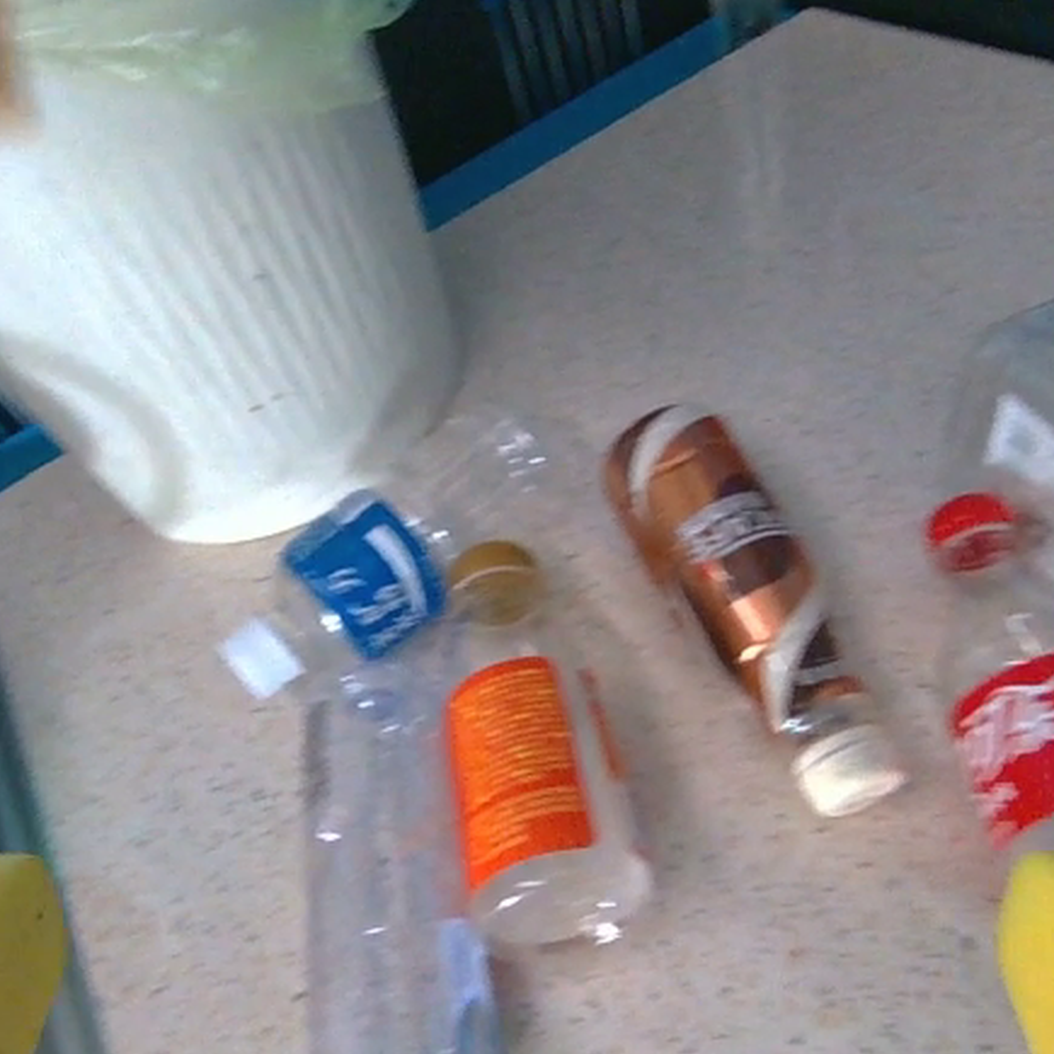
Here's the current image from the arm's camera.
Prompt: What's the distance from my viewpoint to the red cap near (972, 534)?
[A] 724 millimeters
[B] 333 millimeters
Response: B

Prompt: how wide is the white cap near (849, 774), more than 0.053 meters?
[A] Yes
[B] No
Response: B

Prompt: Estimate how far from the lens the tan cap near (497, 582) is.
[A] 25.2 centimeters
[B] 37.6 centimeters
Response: B

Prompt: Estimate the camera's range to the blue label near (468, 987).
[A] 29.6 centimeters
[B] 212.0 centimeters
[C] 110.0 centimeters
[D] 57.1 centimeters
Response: A

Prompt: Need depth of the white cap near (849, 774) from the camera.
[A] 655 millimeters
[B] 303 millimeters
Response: B

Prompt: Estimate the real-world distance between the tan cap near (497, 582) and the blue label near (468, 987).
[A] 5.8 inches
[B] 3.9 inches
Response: A

